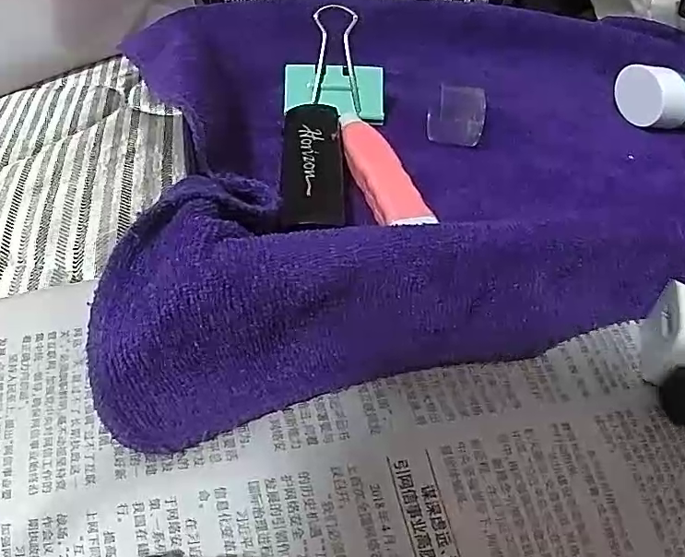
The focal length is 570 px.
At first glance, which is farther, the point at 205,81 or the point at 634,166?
the point at 634,166

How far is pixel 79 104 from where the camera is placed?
0.27 m

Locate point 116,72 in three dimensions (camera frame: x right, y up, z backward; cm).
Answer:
(-12.5, 12.6, -29.5)

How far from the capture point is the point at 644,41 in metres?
0.32

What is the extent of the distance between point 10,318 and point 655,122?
1.009ft

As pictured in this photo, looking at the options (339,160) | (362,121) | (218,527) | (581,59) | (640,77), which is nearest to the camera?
(218,527)

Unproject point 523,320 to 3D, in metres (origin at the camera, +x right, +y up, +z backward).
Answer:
(0.050, -0.010, -0.152)

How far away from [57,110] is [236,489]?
0.771ft

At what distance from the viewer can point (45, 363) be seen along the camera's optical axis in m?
0.14

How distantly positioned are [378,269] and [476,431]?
49 millimetres

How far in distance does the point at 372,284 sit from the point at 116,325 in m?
0.06

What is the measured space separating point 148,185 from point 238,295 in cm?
10.9

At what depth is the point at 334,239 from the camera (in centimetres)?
13.2

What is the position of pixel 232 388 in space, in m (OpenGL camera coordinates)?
(-0.027, -0.027, -0.137)

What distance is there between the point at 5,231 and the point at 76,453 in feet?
0.37

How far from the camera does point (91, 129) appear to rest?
0.25 metres

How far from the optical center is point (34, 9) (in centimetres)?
24.5

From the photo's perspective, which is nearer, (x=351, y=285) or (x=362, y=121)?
(x=351, y=285)

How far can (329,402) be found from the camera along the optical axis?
143 mm

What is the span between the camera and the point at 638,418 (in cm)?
14.7

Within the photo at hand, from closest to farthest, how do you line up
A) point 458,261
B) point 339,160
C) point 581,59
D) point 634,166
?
1. point 458,261
2. point 339,160
3. point 634,166
4. point 581,59

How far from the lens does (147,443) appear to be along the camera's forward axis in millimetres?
125

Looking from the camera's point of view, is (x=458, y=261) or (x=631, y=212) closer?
(x=458, y=261)
